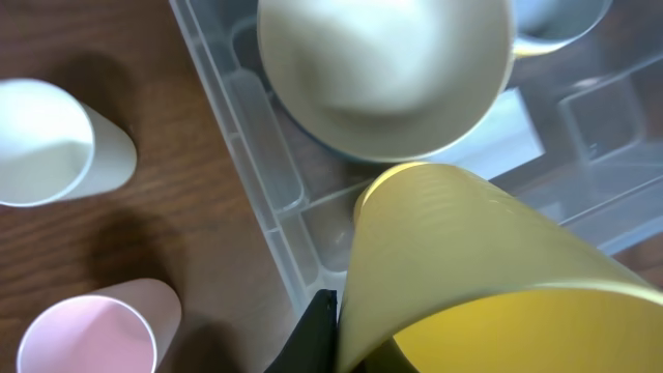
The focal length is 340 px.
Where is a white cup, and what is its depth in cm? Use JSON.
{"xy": [67, 151], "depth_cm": 26.1}
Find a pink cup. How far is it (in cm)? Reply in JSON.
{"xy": [102, 332], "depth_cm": 26.6}
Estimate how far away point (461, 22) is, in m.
0.24
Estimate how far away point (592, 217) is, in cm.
33.4
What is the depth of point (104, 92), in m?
0.29
